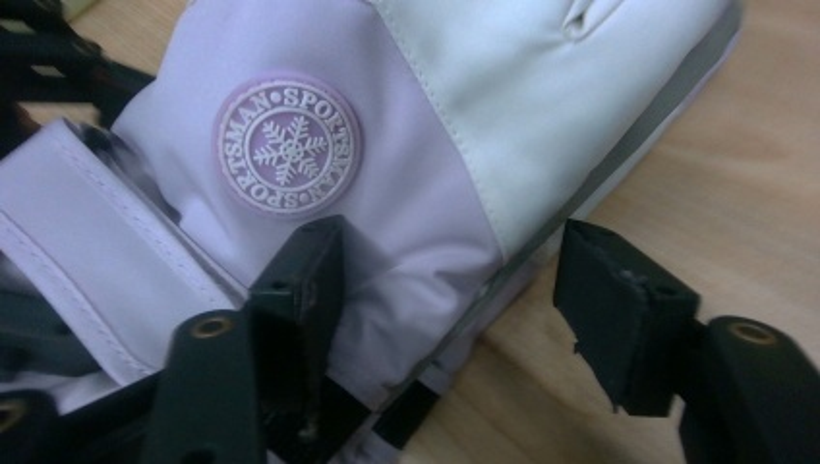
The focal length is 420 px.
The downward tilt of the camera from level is 63°.
